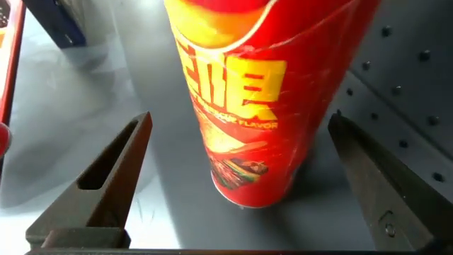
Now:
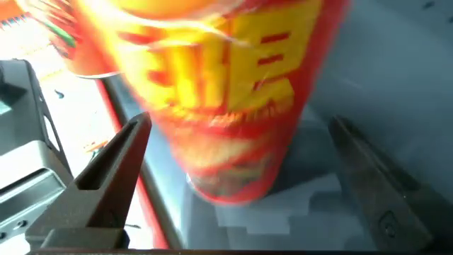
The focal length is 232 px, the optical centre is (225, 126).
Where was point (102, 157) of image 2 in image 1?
on the gripper
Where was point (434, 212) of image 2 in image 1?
on the gripper
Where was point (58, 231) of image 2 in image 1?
on the gripper
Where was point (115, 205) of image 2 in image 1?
on the gripper
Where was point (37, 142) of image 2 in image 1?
out of view
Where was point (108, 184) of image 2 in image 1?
on the gripper
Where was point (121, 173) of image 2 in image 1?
on the gripper
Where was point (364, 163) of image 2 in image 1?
on the gripper
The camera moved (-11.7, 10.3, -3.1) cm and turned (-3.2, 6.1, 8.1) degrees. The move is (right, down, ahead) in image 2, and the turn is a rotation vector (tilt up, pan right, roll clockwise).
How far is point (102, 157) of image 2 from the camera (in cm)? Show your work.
In image 1: it moves with the camera, so can't triangulate
Estimated depth ~ 8.8 cm
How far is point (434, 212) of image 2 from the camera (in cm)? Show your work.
In image 1: it moves with the camera, so can't triangulate
Estimated depth ~ 6.7 cm
